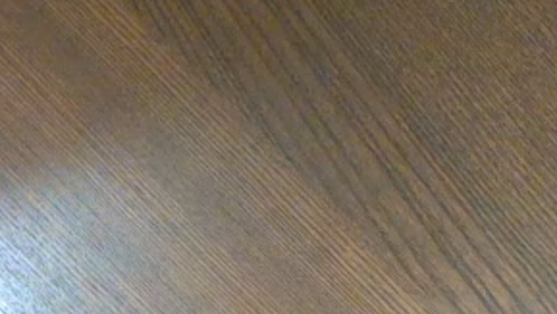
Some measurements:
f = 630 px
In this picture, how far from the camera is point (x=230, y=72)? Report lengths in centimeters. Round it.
25 centimeters.
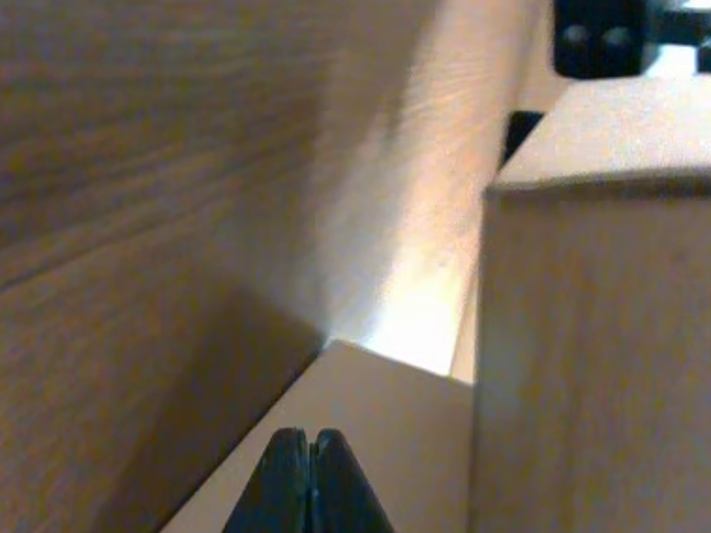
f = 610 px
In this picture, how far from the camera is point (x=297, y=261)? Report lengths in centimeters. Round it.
23 centimeters.
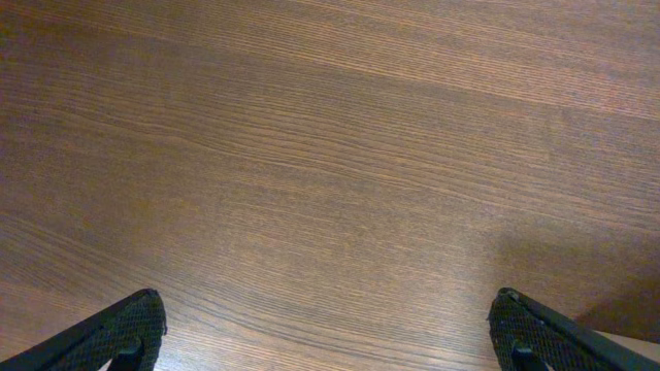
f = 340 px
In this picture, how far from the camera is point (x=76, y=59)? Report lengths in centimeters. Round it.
35 centimeters.
